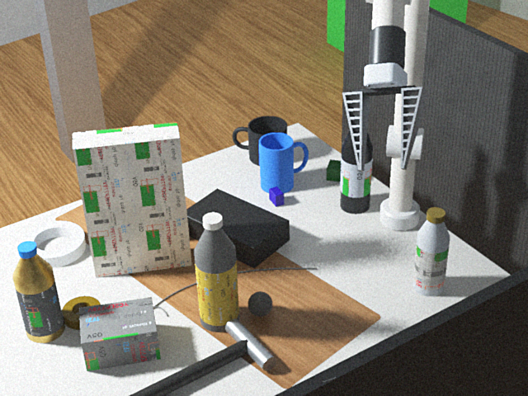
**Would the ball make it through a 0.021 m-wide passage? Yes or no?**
No.

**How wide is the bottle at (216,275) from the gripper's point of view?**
0.06 m.

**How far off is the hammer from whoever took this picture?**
1.40 m.

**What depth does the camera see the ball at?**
1.49 m.

